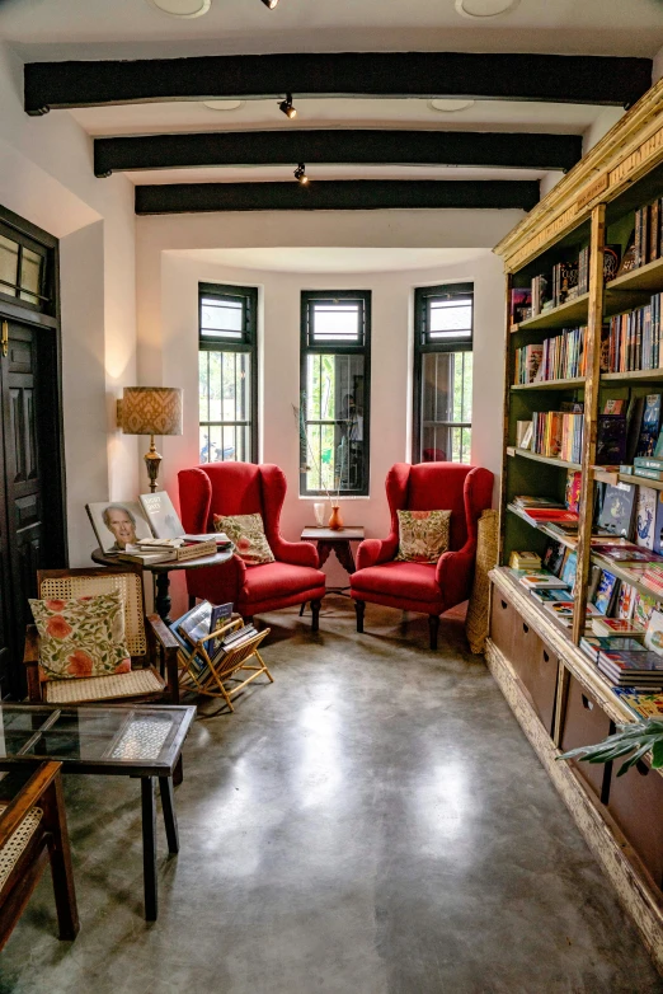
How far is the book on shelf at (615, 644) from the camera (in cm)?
274.2
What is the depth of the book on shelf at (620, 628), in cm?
285.9
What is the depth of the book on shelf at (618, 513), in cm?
296.7
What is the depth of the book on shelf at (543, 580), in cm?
381.5
